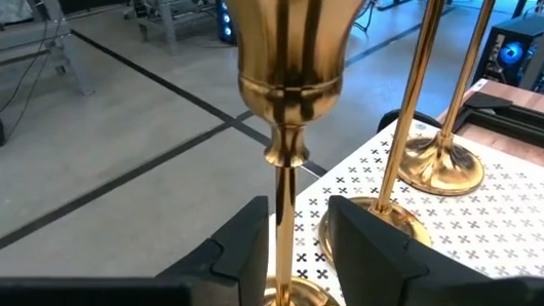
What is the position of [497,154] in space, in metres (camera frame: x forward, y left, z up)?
(0.283, -0.193, -0.001)

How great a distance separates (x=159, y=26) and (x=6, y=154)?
180.9 centimetres

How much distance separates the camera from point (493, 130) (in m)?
0.554

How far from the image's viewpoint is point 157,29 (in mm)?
3700

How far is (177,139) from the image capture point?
2030mm

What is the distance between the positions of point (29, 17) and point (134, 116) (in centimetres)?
136.3

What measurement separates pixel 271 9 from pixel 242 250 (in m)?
0.050

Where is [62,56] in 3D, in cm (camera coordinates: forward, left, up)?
(247.8, 157.9, 72.1)

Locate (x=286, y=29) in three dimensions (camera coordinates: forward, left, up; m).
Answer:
(0.072, -0.003, 0.027)

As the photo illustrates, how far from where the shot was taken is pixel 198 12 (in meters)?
3.242

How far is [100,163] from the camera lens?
1844 millimetres

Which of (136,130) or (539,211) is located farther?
(136,130)

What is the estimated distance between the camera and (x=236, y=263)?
6.3 cm

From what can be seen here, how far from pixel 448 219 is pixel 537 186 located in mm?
86

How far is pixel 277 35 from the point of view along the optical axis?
73mm

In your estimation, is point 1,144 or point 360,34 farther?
point 360,34

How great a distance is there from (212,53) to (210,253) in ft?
10.650

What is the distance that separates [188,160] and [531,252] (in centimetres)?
177.8

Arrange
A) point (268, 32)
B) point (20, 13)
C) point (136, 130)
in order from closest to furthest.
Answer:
1. point (268, 32)
2. point (136, 130)
3. point (20, 13)

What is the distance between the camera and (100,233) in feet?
4.778

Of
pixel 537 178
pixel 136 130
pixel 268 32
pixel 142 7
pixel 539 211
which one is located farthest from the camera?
pixel 142 7

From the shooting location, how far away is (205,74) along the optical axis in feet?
9.076
